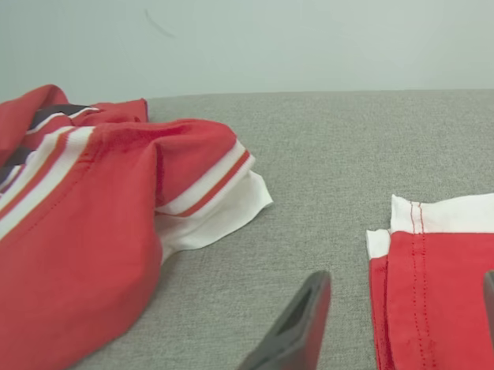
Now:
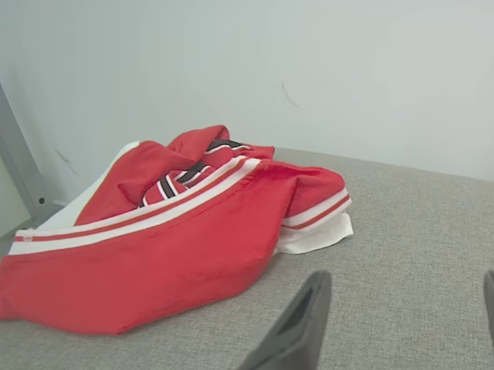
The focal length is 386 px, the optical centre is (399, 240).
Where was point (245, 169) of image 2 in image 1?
[73, 147]
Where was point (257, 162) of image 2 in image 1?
[89, 133]
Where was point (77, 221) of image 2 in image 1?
out of view
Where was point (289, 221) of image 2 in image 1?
[169, 208]
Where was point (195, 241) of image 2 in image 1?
[31, 276]
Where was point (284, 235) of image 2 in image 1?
[172, 227]
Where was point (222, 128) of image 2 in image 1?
[52, 88]
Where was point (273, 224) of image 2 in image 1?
[142, 220]
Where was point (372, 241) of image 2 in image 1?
[303, 206]
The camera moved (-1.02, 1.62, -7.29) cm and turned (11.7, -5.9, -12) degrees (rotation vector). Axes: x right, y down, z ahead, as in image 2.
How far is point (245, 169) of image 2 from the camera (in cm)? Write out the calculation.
In image 1: (73, 147)
Lens distortion: too large to triangulate
Estimated depth ≈ 25.1 cm
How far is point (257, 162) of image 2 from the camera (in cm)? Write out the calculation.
In image 1: (89, 133)
Lens distortion: too large to triangulate
Estimated depth ≈ 25.0 cm
